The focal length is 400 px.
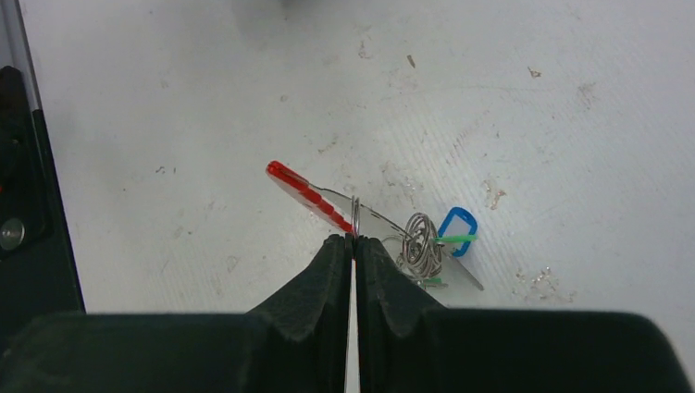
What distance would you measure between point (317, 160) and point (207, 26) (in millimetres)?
180

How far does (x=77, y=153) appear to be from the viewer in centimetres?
39.6

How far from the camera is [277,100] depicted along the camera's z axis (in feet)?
1.127

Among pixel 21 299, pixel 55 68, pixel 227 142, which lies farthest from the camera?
pixel 55 68

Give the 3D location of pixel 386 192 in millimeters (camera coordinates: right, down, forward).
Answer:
(29, -3, 302)

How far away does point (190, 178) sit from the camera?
0.353 metres

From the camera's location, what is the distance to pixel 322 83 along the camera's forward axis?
1.097 ft

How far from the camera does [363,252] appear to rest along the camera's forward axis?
0.384ft

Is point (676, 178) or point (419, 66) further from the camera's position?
point (419, 66)

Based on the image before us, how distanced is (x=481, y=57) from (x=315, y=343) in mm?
305

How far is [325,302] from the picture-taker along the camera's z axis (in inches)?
3.22

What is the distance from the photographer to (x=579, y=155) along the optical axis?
269 mm

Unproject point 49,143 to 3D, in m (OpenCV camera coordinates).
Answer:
(-0.299, -0.053, 0.410)

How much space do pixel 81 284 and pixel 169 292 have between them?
0.094 metres

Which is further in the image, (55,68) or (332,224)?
(55,68)

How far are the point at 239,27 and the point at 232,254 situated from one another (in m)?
0.207

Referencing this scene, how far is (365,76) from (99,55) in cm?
28.4

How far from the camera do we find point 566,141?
0.894ft

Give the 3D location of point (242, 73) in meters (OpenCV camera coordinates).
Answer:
(-0.093, -0.109, 0.359)

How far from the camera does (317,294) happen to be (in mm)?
86

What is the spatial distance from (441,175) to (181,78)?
257 mm

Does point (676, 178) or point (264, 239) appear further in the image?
point (264, 239)

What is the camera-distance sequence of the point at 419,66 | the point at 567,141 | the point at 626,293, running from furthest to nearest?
the point at 419,66
the point at 567,141
the point at 626,293
